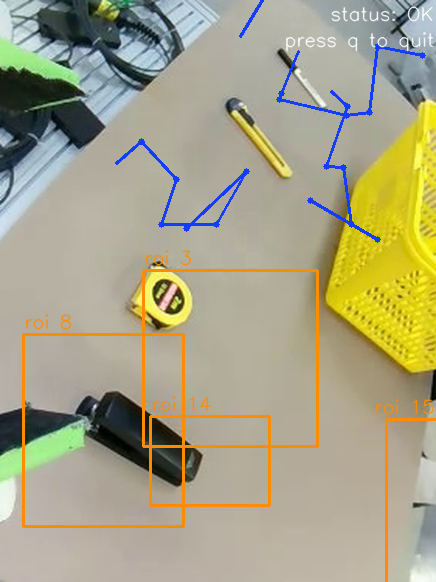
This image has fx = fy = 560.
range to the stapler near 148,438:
478 mm.
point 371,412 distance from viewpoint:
710 mm.
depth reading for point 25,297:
510 mm.
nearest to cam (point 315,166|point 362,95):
Point 315,166.
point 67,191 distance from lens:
583 mm.
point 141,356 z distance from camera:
559 mm.
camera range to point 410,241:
582 mm.
